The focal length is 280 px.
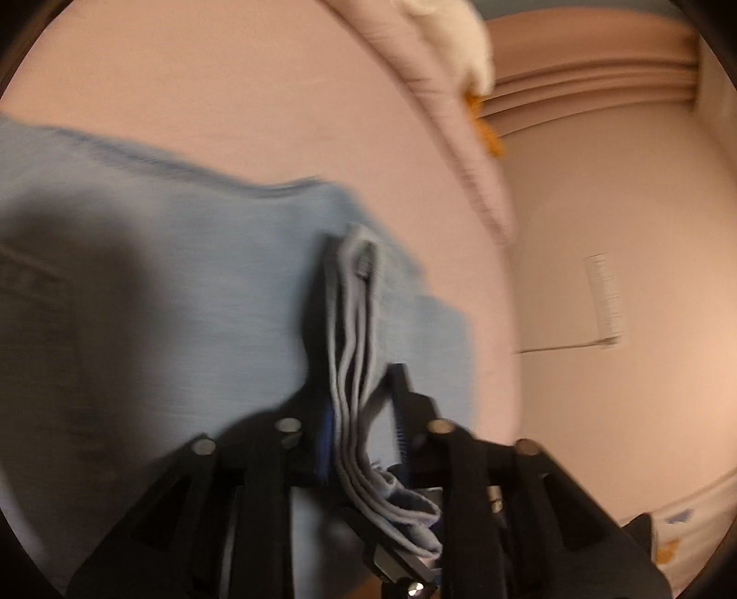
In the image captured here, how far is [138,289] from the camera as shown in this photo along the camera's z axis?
0.232ft

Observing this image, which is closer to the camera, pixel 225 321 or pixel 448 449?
pixel 448 449

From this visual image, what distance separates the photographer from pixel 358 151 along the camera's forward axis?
21.4 cm

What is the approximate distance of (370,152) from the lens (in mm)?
231

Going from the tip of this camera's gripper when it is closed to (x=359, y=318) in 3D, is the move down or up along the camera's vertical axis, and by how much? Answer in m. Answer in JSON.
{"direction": "up", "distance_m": 0.027}

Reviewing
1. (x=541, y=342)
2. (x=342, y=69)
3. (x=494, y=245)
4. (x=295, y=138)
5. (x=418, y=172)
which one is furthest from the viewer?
(x=541, y=342)

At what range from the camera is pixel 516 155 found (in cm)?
114.9

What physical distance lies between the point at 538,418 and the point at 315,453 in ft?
3.604

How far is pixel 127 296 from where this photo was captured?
0.220 feet

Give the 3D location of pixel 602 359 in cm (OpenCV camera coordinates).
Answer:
(87.3, 22.1, 77.8)

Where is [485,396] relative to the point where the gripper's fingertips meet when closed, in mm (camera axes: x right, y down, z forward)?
(183, 116, 274)

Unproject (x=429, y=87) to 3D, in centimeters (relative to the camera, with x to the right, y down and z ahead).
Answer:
(9.5, -33.7, 34.9)

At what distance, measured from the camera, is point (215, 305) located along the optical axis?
0.312 ft

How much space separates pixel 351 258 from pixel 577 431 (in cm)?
113.0

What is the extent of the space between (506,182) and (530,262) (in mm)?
430

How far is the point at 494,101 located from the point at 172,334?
152.4 cm

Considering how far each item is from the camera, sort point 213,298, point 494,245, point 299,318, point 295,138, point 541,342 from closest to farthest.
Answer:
point 213,298 < point 299,318 < point 295,138 < point 494,245 < point 541,342

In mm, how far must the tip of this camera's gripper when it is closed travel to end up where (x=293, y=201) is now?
92

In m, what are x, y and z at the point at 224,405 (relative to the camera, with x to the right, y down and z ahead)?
(-0.054, 0.039, 0.090)

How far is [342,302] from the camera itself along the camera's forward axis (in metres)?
0.121

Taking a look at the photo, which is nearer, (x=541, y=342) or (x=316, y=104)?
(x=316, y=104)

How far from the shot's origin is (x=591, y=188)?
0.904 metres

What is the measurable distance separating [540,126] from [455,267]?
54.22 inches

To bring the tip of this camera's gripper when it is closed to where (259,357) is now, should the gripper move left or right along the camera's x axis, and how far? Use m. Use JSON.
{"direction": "left", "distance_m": 0.044}

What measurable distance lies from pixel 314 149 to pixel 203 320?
0.134 metres

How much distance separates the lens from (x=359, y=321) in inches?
4.70

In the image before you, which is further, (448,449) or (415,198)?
(415,198)
